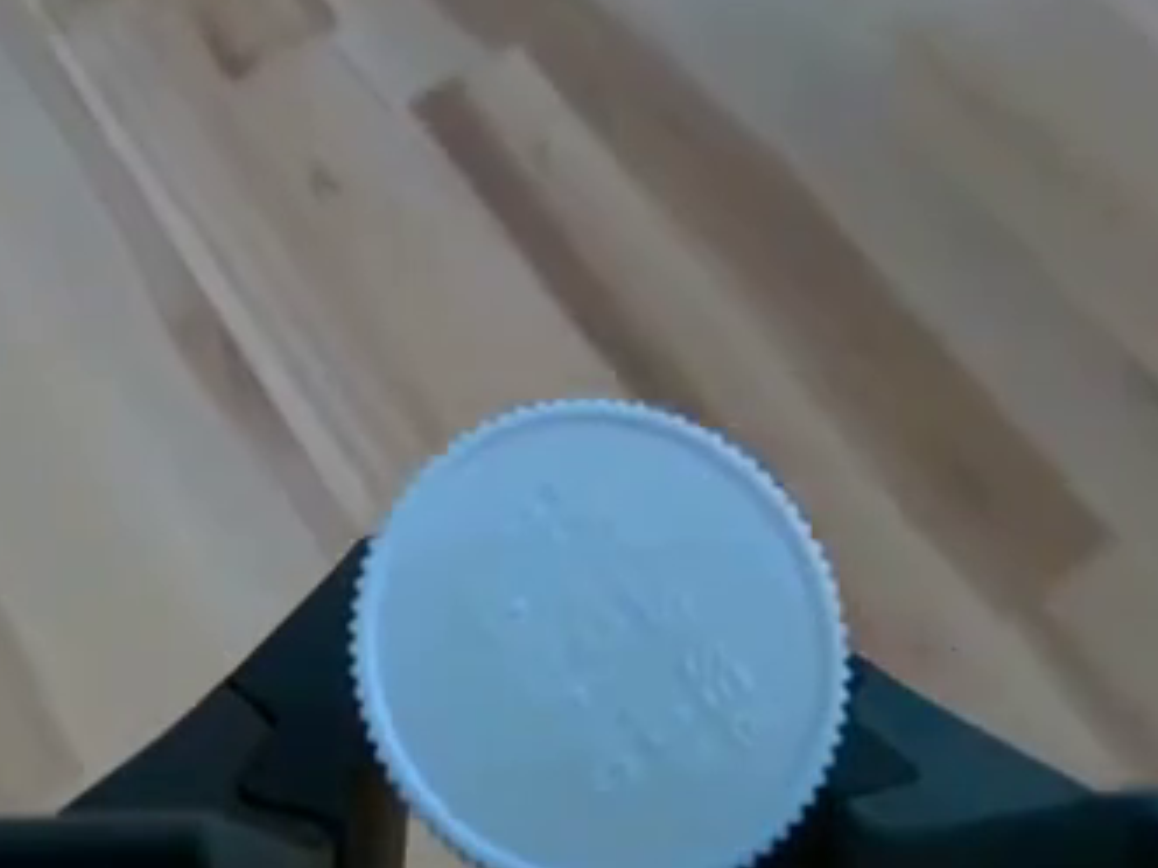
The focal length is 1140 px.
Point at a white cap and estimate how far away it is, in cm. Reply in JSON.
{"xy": [596, 617], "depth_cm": 6.1}
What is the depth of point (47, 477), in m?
0.324
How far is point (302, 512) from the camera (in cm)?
31.8
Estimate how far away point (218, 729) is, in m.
0.067
